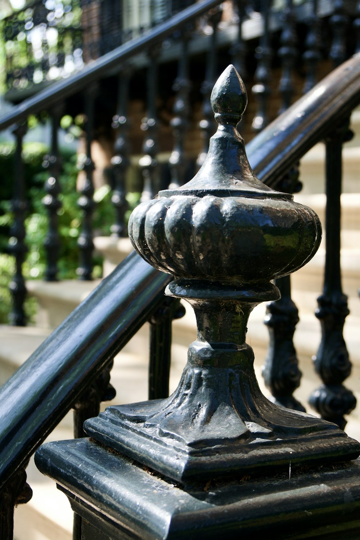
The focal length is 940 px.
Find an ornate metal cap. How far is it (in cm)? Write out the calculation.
Location: (224, 219)
Edges: (223, 297), (231, 65)
Size in the image = √((231 - 223)² + (297 - 65)²) = 232 px
Real size ≈ 22.3 cm
Depth = focal length × real size / size in the image = 940 × 22.3 / 232 = 90.4 cm
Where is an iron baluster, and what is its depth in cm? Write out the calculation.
Location: (333, 299)
Edges: (333, 420), (335, 130)
Size in the image = √((335 - 333)² + (420 - 130)²) = 290 px
Real size ≈ 44.1 cm
Depth = focal length × real size / size in the image = 940 × 44.1 / 290 = 142.9 cm
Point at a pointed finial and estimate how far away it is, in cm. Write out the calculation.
Location: (229, 97)
Edges: (228, 123), (230, 63)
Size in the image = √((230 - 228)² + (123 - 63)²) = 60 px
Real size ≈ 6.0 cm
Depth = focal length × real size / size in the image = 940 × 6.0 / 60 = 94.0 cm
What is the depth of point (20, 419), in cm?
107.4
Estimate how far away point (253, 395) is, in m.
0.917
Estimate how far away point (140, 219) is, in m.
0.936
